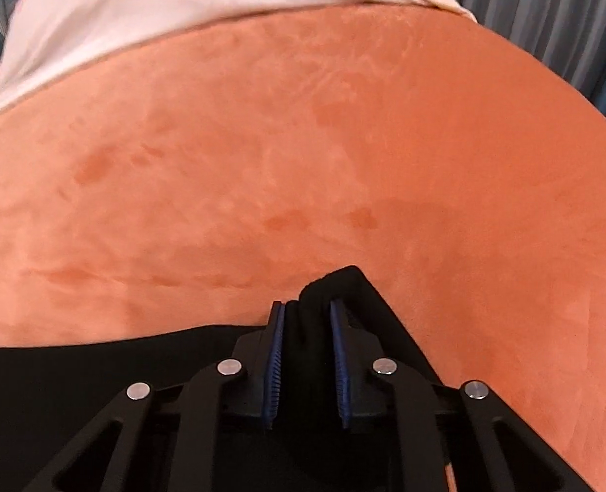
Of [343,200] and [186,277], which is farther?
[343,200]

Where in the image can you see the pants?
(14,378)

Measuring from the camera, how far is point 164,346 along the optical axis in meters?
0.149

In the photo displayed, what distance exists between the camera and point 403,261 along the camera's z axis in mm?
184

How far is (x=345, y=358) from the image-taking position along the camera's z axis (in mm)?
85

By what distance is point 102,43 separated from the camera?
43.9cm

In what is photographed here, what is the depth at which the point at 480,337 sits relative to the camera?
0.153m

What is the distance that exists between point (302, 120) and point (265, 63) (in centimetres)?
15.1

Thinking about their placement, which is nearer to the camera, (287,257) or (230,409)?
(230,409)

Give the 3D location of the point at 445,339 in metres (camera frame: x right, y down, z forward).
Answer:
(0.081, 0.055, 0.155)

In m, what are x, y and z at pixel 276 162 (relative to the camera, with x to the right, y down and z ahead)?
(-0.021, -0.066, 0.234)

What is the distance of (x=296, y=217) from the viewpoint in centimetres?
20.4

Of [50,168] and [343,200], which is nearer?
[343,200]

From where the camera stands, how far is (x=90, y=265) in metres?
0.186

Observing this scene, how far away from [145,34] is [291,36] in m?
0.330

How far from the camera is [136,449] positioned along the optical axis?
48 mm

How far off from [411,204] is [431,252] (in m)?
0.041

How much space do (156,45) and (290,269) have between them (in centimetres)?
54.2
